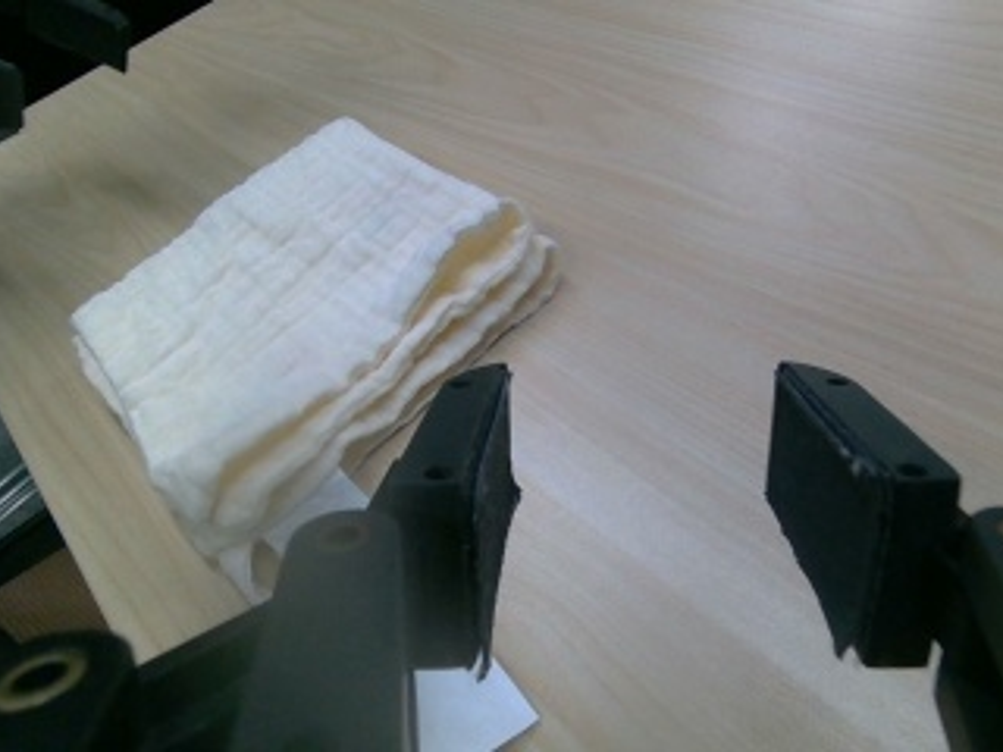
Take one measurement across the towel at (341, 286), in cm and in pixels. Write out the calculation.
True size ≈ 13.1 cm
Opposite edges: (140, 447), (468, 185)
Size in the image = √((468 − 140)² + (447 − 185)²) = 420 px
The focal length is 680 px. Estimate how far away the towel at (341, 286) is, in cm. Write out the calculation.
Depth = focal length × true size ÷ size in the image = 680 × 13.1 ÷ 420 = 21.2 cm
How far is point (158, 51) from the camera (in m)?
0.47
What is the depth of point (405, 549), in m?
0.07
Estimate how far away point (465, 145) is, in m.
0.30
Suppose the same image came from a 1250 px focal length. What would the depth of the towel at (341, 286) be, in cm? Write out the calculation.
Depth = focal length × true size ÷ size in the image = 1250 × 13.1 ÷ 420 = 39.0 cm
